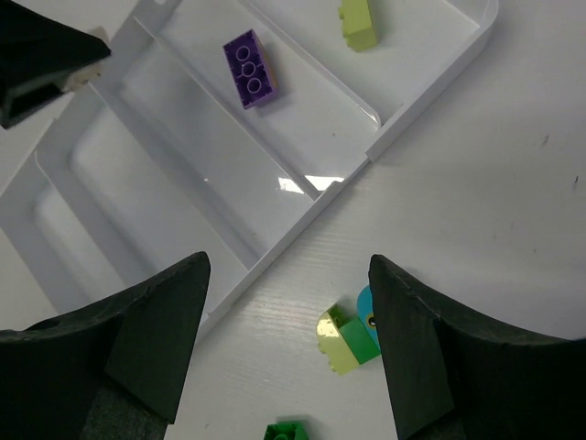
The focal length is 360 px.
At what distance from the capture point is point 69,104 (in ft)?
1.20

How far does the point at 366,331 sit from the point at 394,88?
0.20 metres

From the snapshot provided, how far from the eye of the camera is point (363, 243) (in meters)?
0.30

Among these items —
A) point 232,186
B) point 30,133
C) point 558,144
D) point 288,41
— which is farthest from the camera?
point 30,133

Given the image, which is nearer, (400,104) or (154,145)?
(400,104)

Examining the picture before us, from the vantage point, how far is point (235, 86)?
340 millimetres

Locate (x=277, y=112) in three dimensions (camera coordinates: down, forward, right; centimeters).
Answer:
(-9.6, 32.5, -2.0)

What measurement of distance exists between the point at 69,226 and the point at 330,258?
30.7 centimetres

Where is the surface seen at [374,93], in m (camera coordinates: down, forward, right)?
(-0.104, 0.299, 0.062)

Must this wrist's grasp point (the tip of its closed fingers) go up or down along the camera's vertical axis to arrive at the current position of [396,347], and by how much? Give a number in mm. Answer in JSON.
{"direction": "down", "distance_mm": 21}

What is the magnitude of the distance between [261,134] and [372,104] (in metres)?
0.10

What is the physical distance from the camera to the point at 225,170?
34.2cm

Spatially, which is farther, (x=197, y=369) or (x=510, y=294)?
(x=197, y=369)

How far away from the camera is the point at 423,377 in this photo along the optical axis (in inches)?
3.29

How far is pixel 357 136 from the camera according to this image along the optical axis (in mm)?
302

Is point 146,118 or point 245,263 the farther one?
point 146,118

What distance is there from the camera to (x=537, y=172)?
262 mm

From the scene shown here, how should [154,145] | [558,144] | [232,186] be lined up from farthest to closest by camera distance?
[154,145], [232,186], [558,144]

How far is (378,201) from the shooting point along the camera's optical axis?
299 mm

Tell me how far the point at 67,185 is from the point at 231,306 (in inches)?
8.88

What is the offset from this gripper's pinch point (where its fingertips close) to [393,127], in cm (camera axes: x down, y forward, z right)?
(-8.5, 11.5, 7.4)

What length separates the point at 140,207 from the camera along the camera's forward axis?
1.228 feet

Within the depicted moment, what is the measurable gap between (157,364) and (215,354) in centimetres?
26.6

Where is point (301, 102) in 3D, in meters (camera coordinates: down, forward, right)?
(-0.103, 0.318, 0.001)

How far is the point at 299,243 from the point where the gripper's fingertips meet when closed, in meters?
0.17

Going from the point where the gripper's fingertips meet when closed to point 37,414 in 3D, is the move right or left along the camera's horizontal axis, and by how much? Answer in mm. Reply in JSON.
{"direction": "left", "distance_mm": 38}

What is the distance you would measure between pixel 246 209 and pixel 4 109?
0.623 feet
